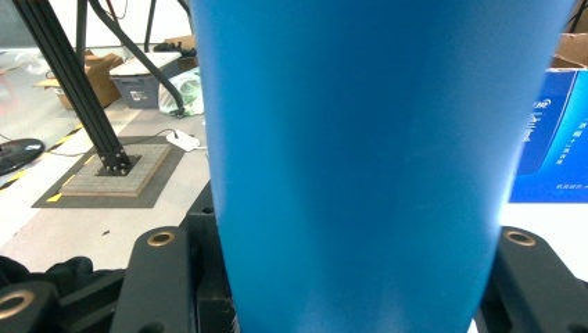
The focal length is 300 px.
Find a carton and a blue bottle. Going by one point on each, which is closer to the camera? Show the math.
Carton: pixel (99, 64), depth ~ 234.7 cm
Blue bottle: pixel (370, 93), depth ~ 4.0 cm
Compare the depths: 4.0 < 234.7
Closer: blue bottle
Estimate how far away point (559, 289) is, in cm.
5.8
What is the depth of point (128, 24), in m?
3.237
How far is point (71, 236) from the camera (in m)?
1.292
